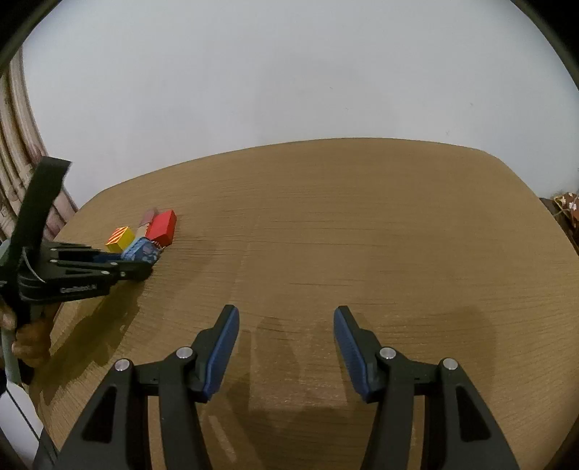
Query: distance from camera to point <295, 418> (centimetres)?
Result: 11.3 cm
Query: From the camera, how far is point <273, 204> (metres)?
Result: 0.278 m
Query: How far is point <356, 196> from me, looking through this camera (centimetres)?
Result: 26.2 cm
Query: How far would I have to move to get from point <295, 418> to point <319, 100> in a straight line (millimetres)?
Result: 460 mm
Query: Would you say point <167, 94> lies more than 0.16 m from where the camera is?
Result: Yes
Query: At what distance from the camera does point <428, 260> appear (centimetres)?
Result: 17.6 cm
